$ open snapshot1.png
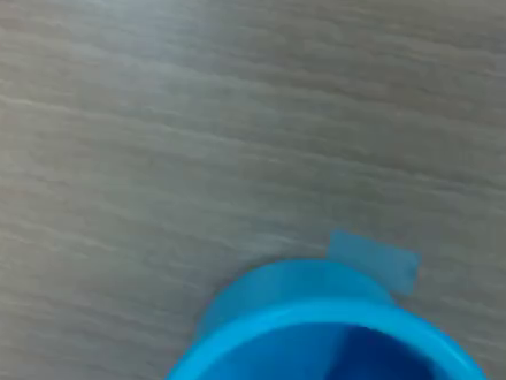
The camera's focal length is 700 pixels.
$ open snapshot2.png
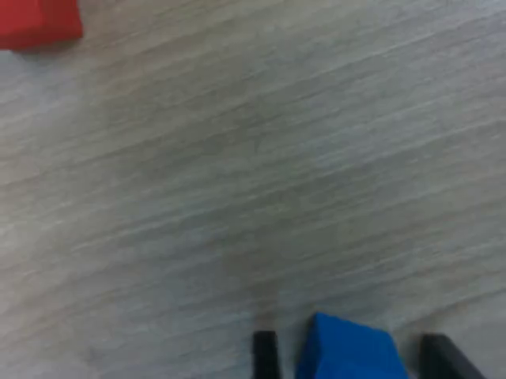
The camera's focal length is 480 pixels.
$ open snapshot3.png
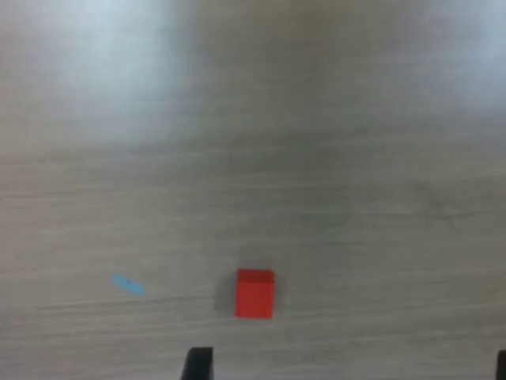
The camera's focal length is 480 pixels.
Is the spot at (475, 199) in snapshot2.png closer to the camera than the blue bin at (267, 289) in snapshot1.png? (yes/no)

Yes

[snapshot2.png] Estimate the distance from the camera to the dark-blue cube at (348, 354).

0.14 m

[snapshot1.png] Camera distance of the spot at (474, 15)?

0.24 m

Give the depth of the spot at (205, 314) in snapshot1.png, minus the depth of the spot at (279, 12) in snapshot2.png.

0.10 m

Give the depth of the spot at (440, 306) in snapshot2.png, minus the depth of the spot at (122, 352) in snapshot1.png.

-0.10 m

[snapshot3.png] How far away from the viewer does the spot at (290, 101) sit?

0.33 m

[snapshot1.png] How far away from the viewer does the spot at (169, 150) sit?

0.25 m

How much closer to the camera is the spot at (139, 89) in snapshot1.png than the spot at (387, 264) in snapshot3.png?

0.10 m

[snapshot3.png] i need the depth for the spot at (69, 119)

0.33 m

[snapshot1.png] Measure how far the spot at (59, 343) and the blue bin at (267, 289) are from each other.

0.09 m

